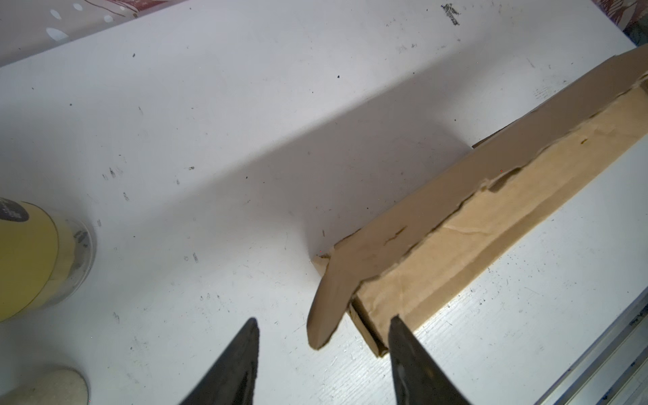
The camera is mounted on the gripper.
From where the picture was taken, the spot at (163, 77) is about 33.4cm away.
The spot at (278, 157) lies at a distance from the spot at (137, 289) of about 22.2cm.
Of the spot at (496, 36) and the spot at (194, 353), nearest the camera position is the spot at (194, 353).
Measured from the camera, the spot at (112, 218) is 28.1cm away.
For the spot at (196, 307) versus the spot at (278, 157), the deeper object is the spot at (278, 157).
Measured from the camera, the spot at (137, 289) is 26.4cm away.
